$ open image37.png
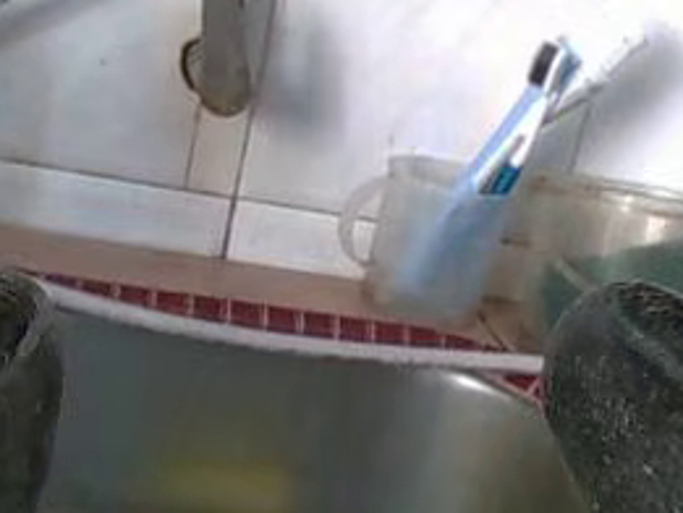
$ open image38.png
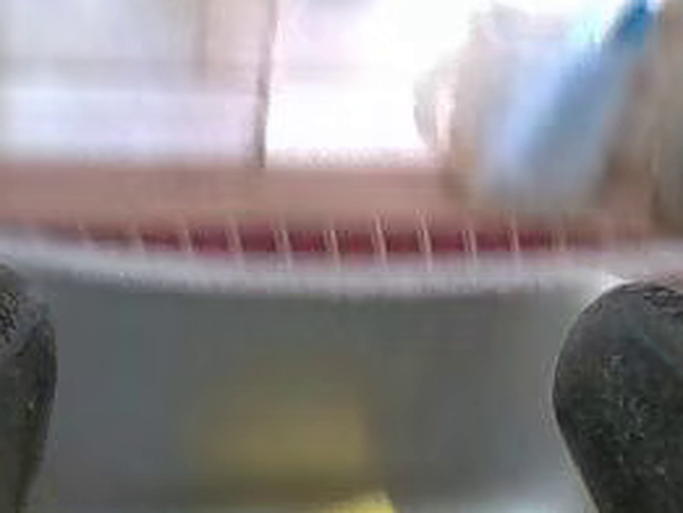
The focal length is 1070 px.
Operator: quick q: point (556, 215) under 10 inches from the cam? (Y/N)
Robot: N.
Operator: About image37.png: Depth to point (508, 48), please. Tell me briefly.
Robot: About 23.7 inches.
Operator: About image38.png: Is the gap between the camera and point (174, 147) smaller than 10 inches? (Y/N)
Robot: N.
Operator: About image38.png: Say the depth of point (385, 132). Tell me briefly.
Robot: It's 19.0 inches away.
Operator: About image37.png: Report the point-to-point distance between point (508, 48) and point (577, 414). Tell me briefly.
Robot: About 20.6 inches.
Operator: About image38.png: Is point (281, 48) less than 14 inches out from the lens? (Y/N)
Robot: N.
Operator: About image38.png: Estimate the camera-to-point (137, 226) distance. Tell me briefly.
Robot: 16.0 inches, roughly.
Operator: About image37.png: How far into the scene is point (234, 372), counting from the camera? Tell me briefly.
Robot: 21.1 inches.
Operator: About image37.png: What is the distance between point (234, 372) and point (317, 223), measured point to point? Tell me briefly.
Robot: Roughly 4.7 inches in a straight line.
